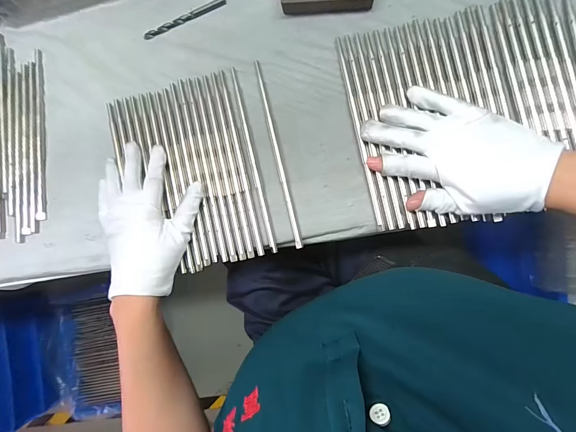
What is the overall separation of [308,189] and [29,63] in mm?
387

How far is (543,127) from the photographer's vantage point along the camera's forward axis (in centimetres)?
30.2

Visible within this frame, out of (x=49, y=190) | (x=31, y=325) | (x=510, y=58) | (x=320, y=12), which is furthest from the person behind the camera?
(x=31, y=325)

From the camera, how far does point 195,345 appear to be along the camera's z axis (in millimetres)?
1096

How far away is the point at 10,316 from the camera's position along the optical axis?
1022mm

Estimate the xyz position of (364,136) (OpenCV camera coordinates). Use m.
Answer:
(0.077, -0.080, 0.314)

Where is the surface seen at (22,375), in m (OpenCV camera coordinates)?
(-0.871, 0.525, 1.027)

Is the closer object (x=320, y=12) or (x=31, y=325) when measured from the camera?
(x=320, y=12)

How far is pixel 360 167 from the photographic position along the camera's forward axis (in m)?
0.332

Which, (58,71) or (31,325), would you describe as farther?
(31,325)

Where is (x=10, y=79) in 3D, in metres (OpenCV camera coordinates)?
(-0.349, -0.172, 0.394)

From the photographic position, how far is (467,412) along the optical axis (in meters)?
0.155

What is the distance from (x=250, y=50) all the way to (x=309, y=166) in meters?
0.150

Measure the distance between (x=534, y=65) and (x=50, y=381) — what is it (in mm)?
1530

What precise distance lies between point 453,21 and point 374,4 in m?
0.084

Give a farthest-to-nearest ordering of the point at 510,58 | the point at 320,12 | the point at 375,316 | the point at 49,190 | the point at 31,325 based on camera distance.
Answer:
the point at 31,325, the point at 49,190, the point at 320,12, the point at 510,58, the point at 375,316

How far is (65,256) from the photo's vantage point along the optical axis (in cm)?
37.1

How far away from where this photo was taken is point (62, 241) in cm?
37.7

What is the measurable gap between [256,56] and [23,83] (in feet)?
0.981

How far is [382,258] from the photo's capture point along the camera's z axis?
434 mm

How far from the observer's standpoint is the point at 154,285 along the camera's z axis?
31.3 cm

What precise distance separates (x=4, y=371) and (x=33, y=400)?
15.0cm

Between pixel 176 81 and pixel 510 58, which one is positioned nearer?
pixel 510 58
